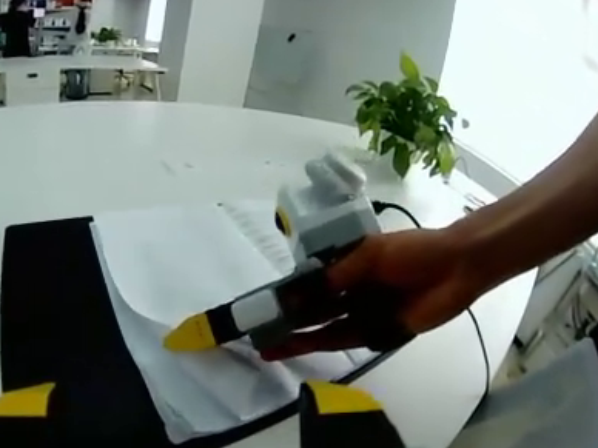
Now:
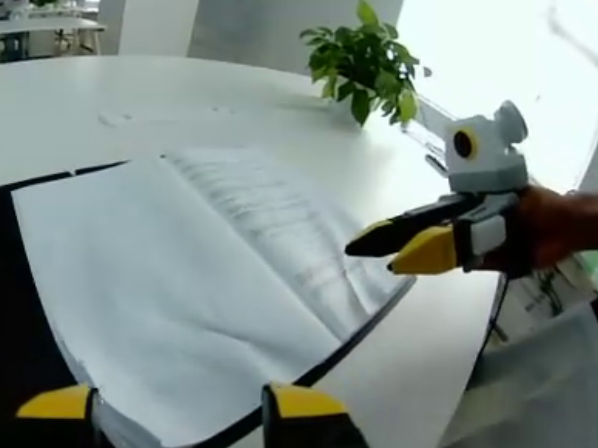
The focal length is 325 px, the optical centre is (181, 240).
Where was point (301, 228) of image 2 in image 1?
hidden
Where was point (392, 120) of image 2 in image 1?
[432, 172]
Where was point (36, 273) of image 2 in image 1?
[111, 292]
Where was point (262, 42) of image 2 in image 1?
[316, 90]
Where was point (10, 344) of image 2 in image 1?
[86, 343]
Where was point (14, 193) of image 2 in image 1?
[92, 224]
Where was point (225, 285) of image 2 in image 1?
hidden
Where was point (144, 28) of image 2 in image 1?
[201, 73]
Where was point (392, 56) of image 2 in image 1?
[432, 109]
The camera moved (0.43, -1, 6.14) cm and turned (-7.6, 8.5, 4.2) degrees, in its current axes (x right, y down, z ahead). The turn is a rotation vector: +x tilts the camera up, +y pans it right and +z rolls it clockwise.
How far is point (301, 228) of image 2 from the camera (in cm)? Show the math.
Match in image 1: hidden, so can't triangulate
Estimated depth ≈ 33.7 cm
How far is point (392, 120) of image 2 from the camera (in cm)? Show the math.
Match in image 1: (432, 172)
Lens distortion: too large to triangulate
Estimated depth ≈ 80.4 cm
